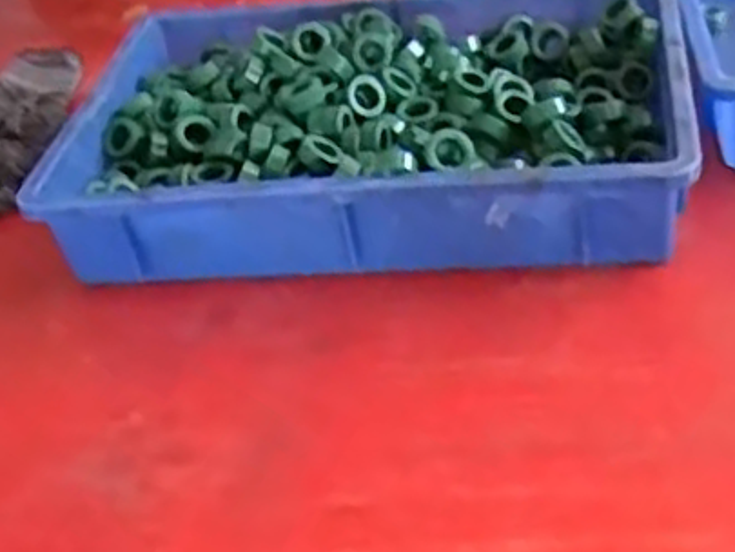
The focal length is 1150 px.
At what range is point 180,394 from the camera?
706 millimetres

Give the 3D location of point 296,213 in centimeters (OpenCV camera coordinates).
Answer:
(-4.4, -3.9, 71.7)

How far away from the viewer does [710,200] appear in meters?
0.77

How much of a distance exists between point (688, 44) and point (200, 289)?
0.38 meters

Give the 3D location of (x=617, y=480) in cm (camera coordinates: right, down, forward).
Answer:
(12.7, 10.4, 58.2)

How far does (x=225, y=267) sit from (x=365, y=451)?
189 millimetres

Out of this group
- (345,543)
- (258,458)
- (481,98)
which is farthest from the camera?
(481,98)

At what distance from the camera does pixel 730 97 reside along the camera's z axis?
0.75 meters

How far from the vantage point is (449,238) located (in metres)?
0.73

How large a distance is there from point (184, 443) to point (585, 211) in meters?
0.28

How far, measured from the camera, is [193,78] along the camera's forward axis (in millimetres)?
895

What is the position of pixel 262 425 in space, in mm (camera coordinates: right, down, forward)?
(-60, 86, 667)

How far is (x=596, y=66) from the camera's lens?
852mm

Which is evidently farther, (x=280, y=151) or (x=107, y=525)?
(x=280, y=151)

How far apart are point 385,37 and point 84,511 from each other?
0.42m

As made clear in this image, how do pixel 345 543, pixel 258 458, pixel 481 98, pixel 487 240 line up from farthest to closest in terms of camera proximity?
1. pixel 481 98
2. pixel 487 240
3. pixel 258 458
4. pixel 345 543

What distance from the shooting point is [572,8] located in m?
0.90

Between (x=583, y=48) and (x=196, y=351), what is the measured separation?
0.36 metres

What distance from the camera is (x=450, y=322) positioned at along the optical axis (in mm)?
707

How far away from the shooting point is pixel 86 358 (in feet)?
2.46

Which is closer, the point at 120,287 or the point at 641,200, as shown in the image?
the point at 641,200

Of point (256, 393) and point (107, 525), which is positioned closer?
point (107, 525)

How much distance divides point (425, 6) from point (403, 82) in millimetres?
109
